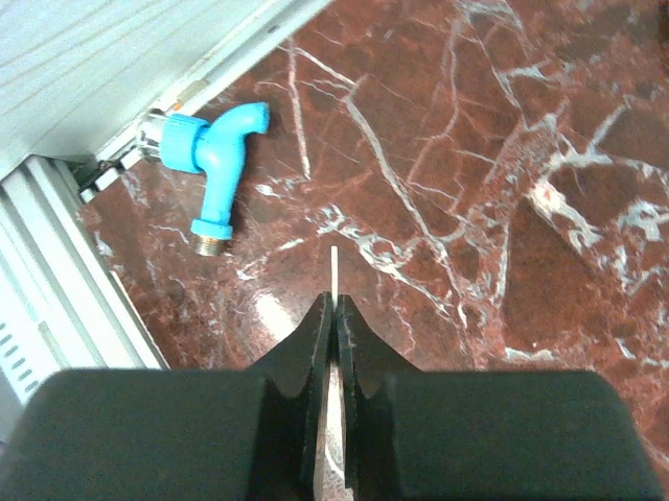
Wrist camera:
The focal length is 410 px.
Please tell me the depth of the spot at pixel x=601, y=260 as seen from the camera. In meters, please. 0.248 m
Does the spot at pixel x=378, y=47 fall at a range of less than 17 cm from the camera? no
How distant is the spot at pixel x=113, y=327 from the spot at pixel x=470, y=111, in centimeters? 30.9 cm
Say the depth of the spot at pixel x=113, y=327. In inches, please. 12.7 in
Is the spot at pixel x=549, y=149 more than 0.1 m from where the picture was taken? yes
